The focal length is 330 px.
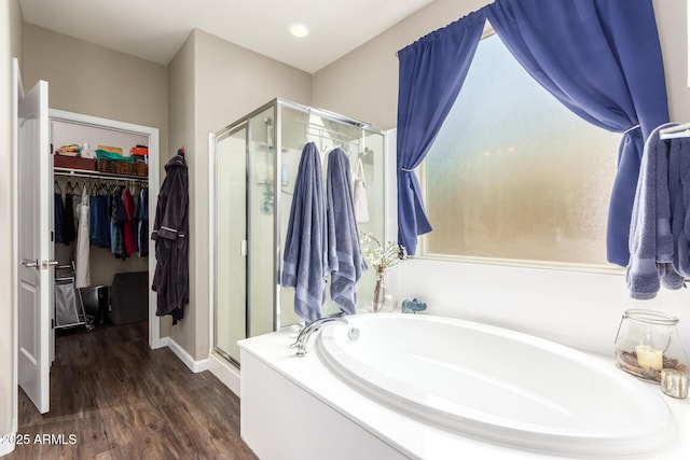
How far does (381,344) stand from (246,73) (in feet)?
8.07

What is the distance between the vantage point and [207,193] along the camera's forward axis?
267cm

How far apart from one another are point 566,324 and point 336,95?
2476mm

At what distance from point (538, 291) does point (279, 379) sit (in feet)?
4.56

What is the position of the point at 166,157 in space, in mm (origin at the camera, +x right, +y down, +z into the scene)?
(-1673, -677, 3102)

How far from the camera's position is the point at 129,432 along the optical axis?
182 cm

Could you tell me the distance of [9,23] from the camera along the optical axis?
66.6 inches

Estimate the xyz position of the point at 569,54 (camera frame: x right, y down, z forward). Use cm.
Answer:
(106, -83, 155)

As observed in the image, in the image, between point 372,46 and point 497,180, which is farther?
point 372,46

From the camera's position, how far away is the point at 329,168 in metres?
2.15

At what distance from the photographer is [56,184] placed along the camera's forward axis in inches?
144

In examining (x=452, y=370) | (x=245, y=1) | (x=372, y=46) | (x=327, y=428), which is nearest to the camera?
(x=327, y=428)

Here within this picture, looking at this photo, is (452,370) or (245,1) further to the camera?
(245,1)

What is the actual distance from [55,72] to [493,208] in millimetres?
3395

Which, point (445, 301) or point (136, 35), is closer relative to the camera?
point (445, 301)

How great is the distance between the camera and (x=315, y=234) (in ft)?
6.23

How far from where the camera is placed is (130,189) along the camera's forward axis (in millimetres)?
4039

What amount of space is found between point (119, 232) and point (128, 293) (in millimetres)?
715

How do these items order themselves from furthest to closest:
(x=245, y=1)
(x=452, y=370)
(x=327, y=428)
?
1. (x=245, y=1)
2. (x=452, y=370)
3. (x=327, y=428)

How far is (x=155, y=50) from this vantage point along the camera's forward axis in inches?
113

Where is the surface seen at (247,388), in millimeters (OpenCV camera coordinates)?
(-486, 789, 1647)

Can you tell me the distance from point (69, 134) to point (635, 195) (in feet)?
17.0

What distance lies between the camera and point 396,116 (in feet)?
8.05
